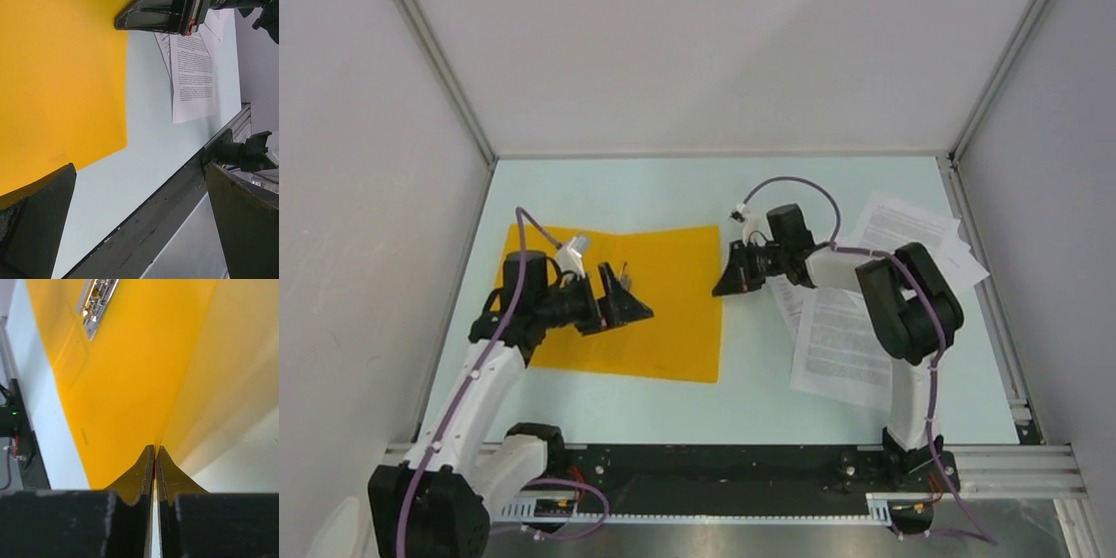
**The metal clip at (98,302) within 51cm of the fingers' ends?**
Yes.

